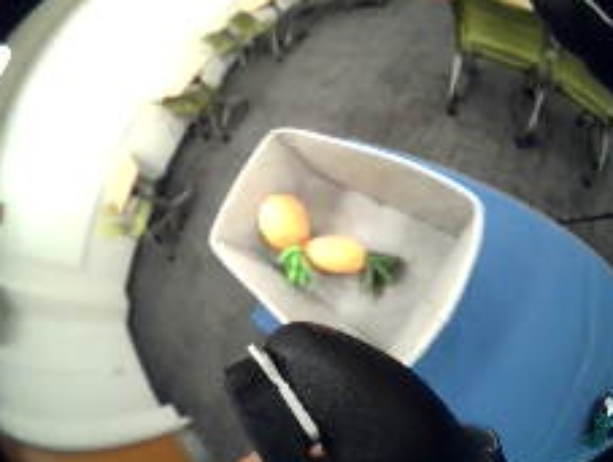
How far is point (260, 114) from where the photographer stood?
67.44 inches

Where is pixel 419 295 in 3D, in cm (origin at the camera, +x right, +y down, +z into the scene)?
(20.2, 11.5, 34.1)

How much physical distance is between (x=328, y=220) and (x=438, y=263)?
0.767ft

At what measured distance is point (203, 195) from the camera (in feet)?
5.669

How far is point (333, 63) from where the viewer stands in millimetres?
1562

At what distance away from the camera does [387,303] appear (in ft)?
1.199

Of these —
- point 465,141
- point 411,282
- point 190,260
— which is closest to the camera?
point 411,282

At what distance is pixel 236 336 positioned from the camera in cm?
130.1

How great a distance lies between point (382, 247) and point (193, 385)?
6.288 ft

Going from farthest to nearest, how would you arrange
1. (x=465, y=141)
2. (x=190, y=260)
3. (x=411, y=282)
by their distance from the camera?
(x=190, y=260), (x=465, y=141), (x=411, y=282)

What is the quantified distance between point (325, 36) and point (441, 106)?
1.588 m

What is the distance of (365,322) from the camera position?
0.371m

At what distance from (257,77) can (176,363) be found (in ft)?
9.883

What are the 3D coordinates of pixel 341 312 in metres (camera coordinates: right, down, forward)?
(0.070, 0.159, 0.397)

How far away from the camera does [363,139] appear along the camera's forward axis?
4.203 ft

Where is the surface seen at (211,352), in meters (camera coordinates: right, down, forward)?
(-0.690, 0.931, 1.348)

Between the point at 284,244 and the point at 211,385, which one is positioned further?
the point at 211,385

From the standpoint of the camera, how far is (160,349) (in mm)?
1573

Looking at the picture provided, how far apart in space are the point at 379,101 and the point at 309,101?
0.572 metres

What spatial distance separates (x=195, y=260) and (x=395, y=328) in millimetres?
1660

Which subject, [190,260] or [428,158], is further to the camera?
[190,260]

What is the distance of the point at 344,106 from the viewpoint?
139.8 centimetres

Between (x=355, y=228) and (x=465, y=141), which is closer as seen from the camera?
(x=355, y=228)
